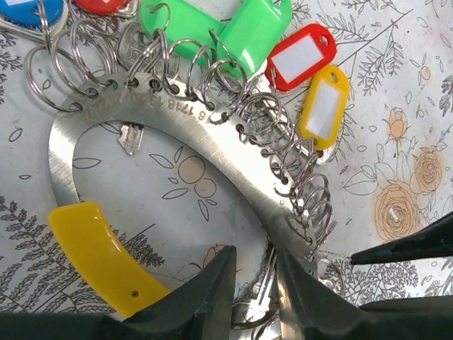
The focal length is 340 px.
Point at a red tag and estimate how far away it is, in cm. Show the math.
Pixel: (296, 59)
Edge pixels: (287, 38), (312, 76)
Size in the image = sqrt((312 - 287)**2 + (76 - 38)**2) = 45 px
Real size ~ 2.2 cm
Depth = focal length * real size / size in the image = 340 * 2.2 / 45 = 16.6 cm
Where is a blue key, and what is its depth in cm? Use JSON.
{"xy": [18, 16], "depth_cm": 11.5}
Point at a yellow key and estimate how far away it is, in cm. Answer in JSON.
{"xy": [91, 245], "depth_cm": 11.8}
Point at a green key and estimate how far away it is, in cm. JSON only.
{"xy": [188, 23], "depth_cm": 13.7}
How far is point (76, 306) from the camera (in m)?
0.122
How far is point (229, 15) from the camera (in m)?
0.154
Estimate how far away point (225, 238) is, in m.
0.150
